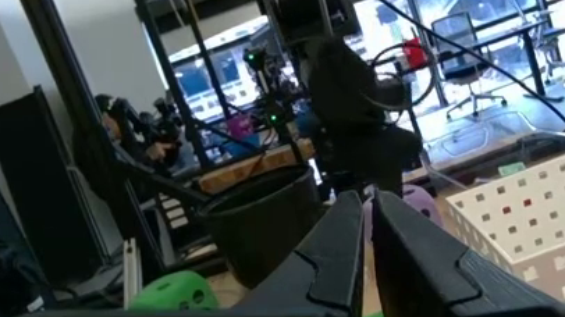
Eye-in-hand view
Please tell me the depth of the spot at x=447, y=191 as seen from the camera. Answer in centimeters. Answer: 74.4 centimeters.
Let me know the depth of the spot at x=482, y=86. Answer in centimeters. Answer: Approximately 388.0 centimeters.
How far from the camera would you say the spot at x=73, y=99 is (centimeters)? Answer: I'd say 71.8 centimeters.
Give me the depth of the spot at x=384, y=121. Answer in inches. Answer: The depth is 17.8 inches.
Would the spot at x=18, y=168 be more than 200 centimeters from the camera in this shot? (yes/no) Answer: yes
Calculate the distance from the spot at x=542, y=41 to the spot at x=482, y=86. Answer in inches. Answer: approx 29.1 inches
